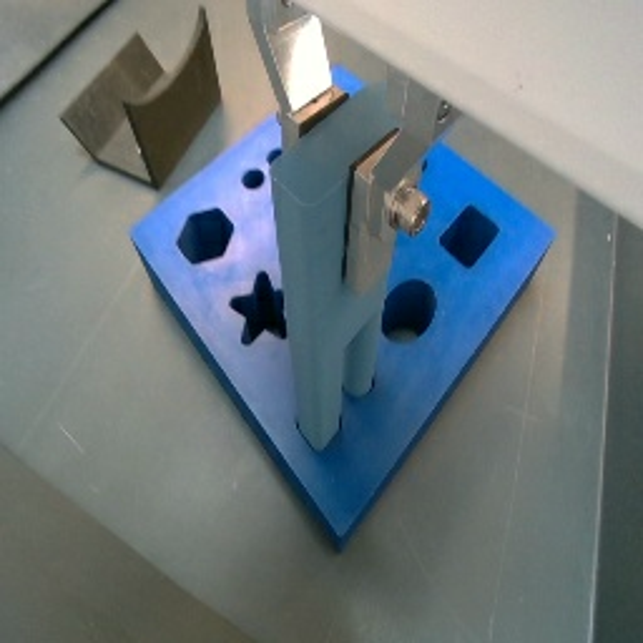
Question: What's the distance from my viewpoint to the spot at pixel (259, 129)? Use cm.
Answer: The depth is 34.4 centimeters.

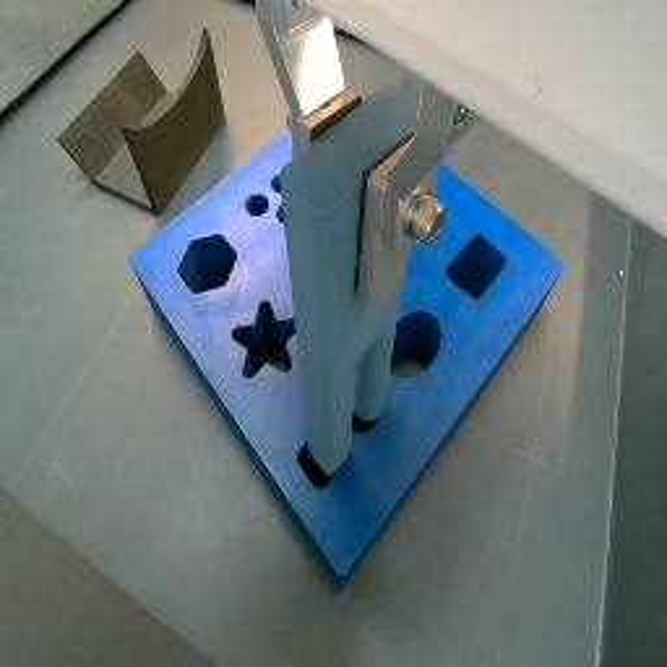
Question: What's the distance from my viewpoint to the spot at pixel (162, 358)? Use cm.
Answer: The depth is 32.6 centimeters.

